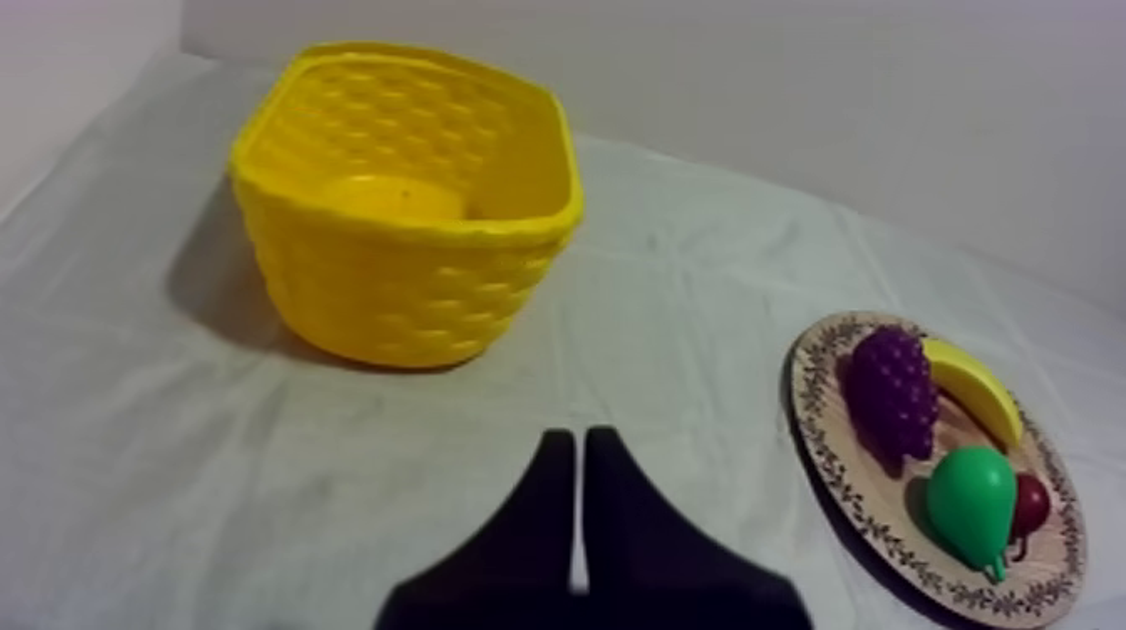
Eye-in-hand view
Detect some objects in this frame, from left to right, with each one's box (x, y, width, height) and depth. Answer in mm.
- yellow basket: [231, 42, 350, 325], 487 mm
- patterned oval plate: [789, 312, 297, 316], 353 mm
- purple toy grapes: [846, 325, 92, 134], 427 mm
- yellow toy banana: [923, 338, 99, 111], 498 mm
- green toy pear: [927, 446, 90, 135], 359 mm
- red toy cherry: [1010, 472, 41, 88], 372 mm

